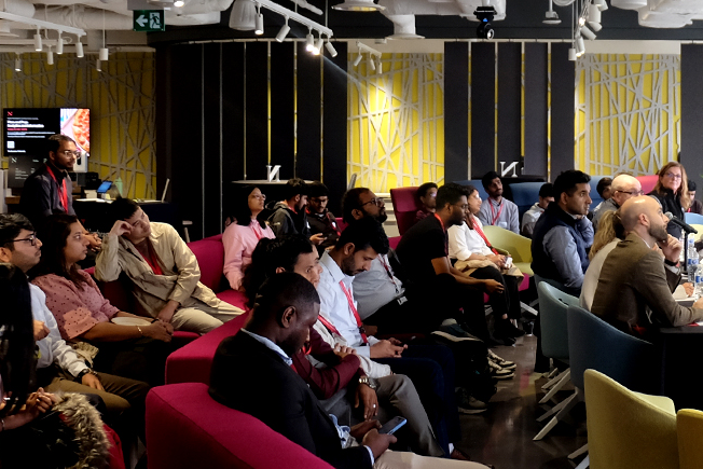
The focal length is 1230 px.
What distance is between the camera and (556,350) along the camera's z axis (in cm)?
609

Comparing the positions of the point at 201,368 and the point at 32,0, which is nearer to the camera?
the point at 201,368

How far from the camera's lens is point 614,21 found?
52.1 feet

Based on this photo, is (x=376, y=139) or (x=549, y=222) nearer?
(x=549, y=222)

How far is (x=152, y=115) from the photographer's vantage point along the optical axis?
66.8 feet

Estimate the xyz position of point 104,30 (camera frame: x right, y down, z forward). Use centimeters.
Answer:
(-377, -312, 1964)

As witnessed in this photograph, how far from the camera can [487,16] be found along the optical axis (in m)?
11.9

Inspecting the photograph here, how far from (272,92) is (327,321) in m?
12.3

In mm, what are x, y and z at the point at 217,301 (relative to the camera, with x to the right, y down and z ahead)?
(-721, 367, 6770)

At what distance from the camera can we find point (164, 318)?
6494 millimetres

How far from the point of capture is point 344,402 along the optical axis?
14.5 feet

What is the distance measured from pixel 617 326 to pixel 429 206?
5530 mm

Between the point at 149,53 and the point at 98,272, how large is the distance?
14.4 meters

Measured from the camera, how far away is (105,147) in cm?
2061

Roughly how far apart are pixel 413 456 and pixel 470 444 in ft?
7.45

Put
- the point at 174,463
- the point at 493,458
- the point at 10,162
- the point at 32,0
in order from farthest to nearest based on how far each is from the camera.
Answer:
the point at 10,162 > the point at 32,0 > the point at 493,458 > the point at 174,463

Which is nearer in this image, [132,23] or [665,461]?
[665,461]

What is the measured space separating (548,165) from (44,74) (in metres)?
8.79

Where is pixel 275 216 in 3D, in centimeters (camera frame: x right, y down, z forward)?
(-59, -14, 984)

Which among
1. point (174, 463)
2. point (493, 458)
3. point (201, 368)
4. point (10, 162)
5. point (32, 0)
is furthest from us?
point (10, 162)

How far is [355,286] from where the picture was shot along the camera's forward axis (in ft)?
22.5

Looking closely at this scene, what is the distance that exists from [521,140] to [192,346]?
1286 cm

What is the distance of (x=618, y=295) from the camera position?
5263 mm
